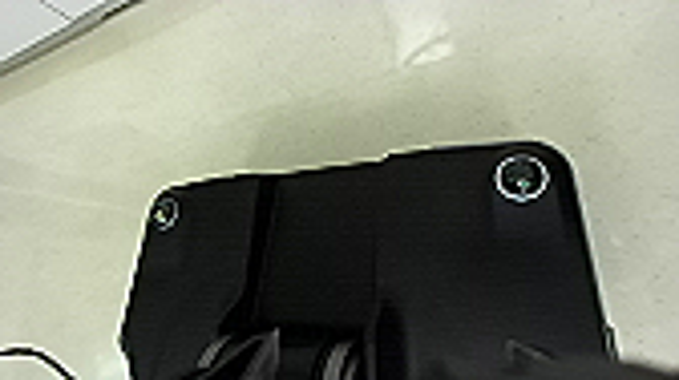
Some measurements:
farther from camera (pixel (107, 240) vs pixel (559, 115)) ... pixel (107, 240)
camera distance pixel (139, 139) minus pixel (446, 183) ... 64.5 centimeters
distance from camera to pixel (22, 280) ... 114.6 centimeters
pixel (119, 151) depth estimate ... 111.7 centimeters
measured distance pixel (559, 115) to pixel (446, 183) ... 40.0 centimeters
